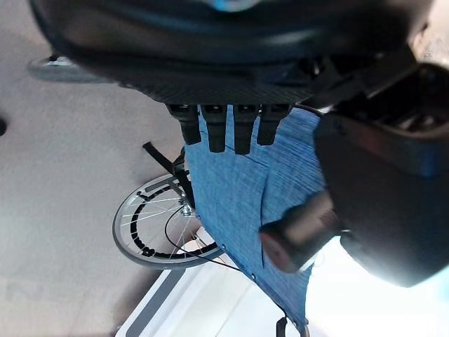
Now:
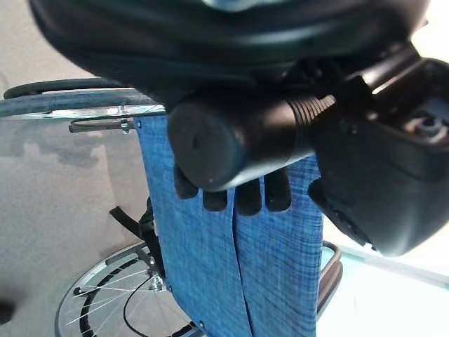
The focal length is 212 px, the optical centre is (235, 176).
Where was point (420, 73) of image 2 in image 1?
on the gripper
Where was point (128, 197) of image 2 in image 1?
[161, 136]
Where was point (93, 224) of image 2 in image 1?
[134, 158]
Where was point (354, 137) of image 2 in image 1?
on the gripper
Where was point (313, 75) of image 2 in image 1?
on the gripper
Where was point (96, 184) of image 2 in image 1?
[135, 123]
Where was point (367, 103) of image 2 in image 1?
on the gripper
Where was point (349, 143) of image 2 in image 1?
on the gripper
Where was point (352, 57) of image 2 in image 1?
on the gripper
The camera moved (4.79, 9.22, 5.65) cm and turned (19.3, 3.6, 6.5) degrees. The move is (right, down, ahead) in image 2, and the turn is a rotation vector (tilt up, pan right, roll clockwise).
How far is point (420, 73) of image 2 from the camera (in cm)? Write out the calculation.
Same point in image 1: it moves with the camera, so can't triangulate
Estimated depth: about 6.0 cm
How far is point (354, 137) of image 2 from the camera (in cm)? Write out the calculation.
Same point in image 1: it moves with the camera, so can't triangulate
Estimated depth: about 6.4 cm
